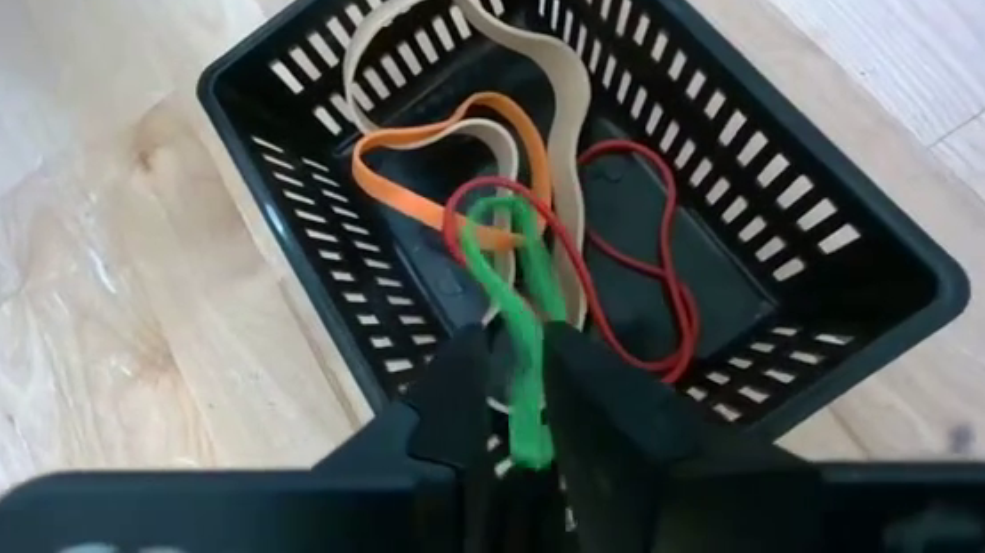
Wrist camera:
> hmm, the small black slotted plastic bin at (x=879, y=260)... left of my hand or right?
right
